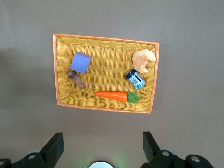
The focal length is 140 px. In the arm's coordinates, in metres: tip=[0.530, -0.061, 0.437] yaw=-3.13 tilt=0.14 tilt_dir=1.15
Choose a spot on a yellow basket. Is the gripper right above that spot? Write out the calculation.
Yellow basket: at (55, 70)
Spot straight below the gripper: (114, 74)
Gap right in the picture ~ -0.224 m
Gap up in the picture ~ 0.029 m
Picture right, in the arm's axes = (cos(yaw), sin(yaw)) = (cos(-3.13), sin(-3.13)) = (-1.000, -0.012)
Picture up, in the arm's axes = (-sin(yaw), cos(yaw)) = (0.012, -1.000)
Move = gap right * picture right + gap up * picture up = -0.224 * (-1.000, -0.012) + 0.029 * (0.012, -1.000) = (0.224, -0.026) m
New position = tip + move = (0.530, -0.061) + (0.224, -0.026) = (0.754, -0.087) m
Distance to move = sqrt(0.224**2 + (-0.026)**2) = 0.226 m
Lined up (within 0.02 m)? 0.226 >= 0.02, so no
